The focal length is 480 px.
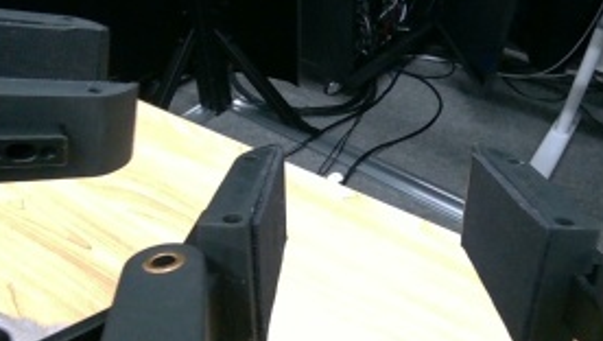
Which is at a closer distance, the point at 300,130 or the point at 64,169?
the point at 64,169

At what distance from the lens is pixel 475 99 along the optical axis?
1667 millimetres

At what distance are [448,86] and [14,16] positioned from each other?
1739 millimetres

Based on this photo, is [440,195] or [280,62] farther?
[280,62]

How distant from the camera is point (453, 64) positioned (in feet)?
6.10

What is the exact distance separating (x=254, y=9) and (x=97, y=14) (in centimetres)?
44.0

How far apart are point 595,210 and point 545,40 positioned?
0.76 metres

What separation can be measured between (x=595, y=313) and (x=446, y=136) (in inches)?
59.37

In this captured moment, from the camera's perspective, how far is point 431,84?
175.2 cm

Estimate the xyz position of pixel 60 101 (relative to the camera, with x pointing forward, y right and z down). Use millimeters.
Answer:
(111, -54, -16)

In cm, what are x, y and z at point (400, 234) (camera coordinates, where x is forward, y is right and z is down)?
(40.6, 8.7, 5.6)

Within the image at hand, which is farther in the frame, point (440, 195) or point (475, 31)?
point (475, 31)

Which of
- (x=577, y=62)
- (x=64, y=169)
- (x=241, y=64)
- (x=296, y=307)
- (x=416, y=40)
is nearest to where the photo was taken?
(x=64, y=169)

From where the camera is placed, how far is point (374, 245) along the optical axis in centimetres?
40.0

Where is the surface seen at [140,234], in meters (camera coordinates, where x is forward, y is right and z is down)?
(0.422, -0.138, 0.056)

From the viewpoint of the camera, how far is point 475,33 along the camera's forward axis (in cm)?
152.8

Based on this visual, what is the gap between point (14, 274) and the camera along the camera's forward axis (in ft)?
1.30

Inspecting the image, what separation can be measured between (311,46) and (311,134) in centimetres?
30.3

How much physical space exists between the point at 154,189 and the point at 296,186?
0.446 ft

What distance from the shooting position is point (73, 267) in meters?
0.40

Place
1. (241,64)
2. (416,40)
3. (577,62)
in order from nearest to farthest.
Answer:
(241,64) → (577,62) → (416,40)

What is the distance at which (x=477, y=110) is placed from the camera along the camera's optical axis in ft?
5.29

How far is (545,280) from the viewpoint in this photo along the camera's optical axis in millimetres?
72
